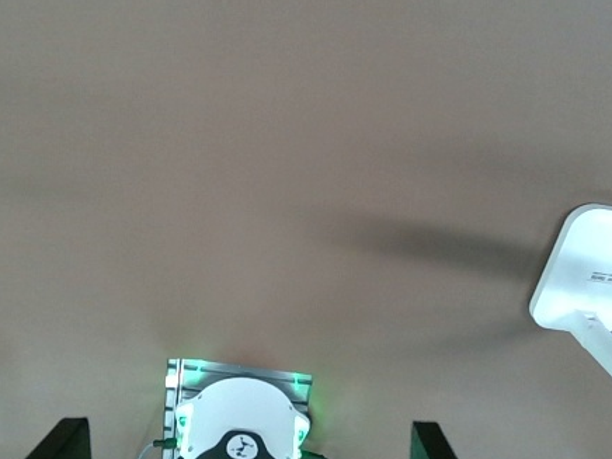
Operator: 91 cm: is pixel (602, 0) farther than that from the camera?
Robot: no
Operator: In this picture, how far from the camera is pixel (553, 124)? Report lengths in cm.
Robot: 59.0 cm
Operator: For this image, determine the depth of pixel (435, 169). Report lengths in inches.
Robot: 24.0 in
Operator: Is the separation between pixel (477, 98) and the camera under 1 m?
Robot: yes
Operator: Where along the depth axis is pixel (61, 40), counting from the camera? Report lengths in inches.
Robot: 21.3 in
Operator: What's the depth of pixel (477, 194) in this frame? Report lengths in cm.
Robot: 62.5 cm
